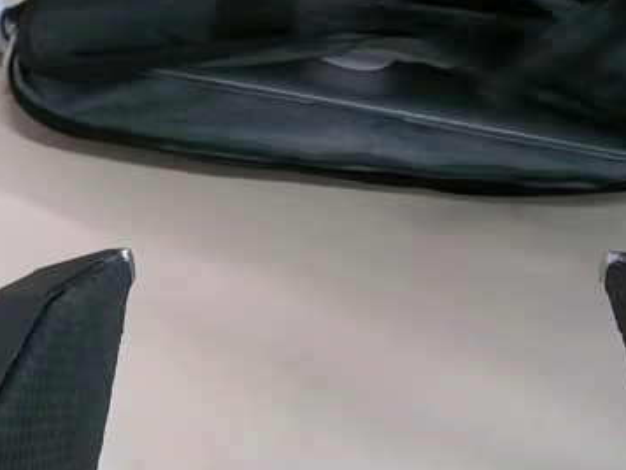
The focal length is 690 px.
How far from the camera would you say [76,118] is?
0.35 m

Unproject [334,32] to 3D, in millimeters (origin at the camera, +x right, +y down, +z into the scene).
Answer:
(11, -107, 359)

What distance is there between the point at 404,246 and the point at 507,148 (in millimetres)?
83

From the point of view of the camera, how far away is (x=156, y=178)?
34.5 cm

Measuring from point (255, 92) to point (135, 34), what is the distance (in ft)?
0.23

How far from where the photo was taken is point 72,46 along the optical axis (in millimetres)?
354

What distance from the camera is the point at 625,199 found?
0.37 metres

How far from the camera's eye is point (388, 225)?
33.4 cm

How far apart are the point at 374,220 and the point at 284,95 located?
8.3cm

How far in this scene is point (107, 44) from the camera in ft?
1.16

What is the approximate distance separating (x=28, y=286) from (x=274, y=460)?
18.5 cm

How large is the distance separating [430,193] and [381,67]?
7.6cm

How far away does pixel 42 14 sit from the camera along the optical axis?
0.37 m

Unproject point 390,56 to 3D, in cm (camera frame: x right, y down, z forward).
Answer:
(4.2, -9.7, 37.4)

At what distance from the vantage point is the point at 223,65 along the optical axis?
36.3 centimetres

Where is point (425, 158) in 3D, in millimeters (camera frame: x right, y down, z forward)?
(57, -39, 352)

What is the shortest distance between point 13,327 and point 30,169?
297 mm

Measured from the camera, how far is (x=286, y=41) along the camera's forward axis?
14.12 inches
